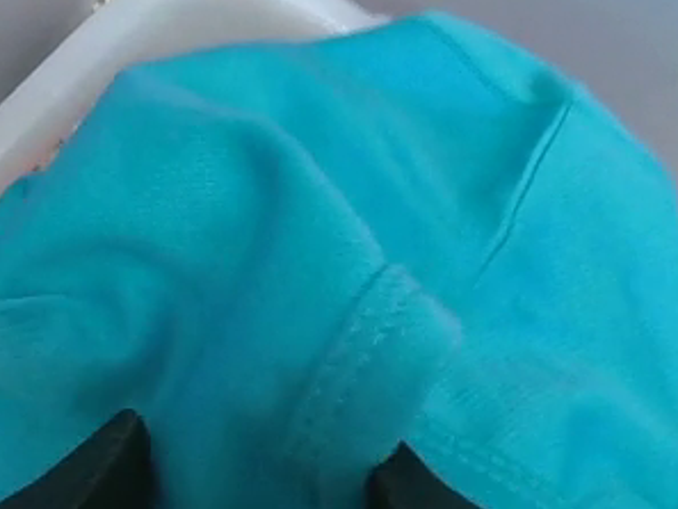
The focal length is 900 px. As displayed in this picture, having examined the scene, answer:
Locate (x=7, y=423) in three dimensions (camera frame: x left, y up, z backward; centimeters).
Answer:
(5.2, -2.6, -13.5)

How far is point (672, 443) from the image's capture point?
162 millimetres

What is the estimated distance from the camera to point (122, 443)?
122mm

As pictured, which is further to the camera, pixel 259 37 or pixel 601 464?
pixel 259 37

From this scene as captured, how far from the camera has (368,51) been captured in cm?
18.1

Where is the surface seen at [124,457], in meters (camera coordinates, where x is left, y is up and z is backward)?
(0.029, -0.027, -0.118)

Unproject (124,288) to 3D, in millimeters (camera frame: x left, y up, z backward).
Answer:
(33, -5, -137)

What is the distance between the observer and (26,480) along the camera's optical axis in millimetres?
132

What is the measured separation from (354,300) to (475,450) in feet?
0.114

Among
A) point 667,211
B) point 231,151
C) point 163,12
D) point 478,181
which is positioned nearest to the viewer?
point 231,151

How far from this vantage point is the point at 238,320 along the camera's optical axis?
126mm

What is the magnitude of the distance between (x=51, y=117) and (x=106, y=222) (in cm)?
10.4

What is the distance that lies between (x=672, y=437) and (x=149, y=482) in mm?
95

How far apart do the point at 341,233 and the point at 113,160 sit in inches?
1.75

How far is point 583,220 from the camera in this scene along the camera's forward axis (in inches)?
6.82

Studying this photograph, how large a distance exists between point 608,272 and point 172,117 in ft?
0.283

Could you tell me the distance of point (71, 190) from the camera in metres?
0.146

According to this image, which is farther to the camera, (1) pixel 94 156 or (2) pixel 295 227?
(1) pixel 94 156

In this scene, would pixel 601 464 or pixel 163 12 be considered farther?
pixel 163 12

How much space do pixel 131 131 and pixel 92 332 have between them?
3.5 centimetres

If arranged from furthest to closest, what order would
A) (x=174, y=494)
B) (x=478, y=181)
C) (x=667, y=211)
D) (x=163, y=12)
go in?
1. (x=163, y=12)
2. (x=667, y=211)
3. (x=478, y=181)
4. (x=174, y=494)

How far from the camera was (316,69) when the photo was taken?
16.9 centimetres

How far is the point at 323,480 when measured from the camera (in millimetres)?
115
